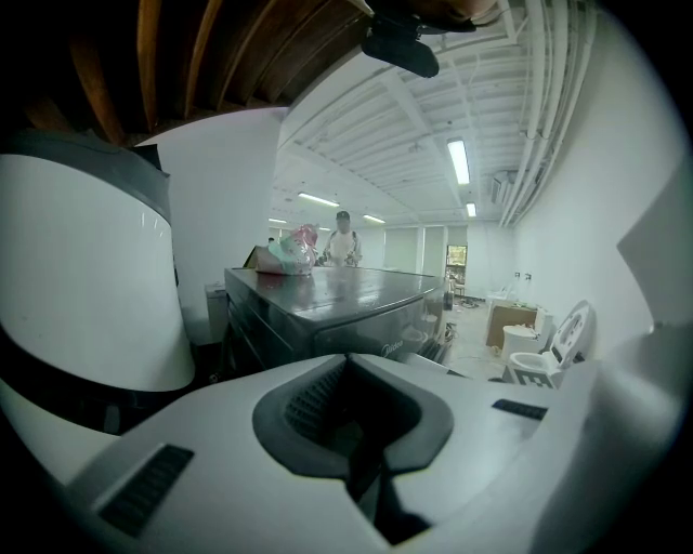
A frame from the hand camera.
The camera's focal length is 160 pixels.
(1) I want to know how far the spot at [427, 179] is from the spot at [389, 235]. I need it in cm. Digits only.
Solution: 237.6
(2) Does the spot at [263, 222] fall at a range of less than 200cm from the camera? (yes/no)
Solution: yes
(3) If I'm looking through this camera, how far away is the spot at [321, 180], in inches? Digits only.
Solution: 126.6
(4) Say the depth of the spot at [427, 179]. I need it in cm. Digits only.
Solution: 266.7
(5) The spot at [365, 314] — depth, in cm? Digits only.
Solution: 15.5
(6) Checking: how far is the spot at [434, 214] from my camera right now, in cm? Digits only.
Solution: 415.5
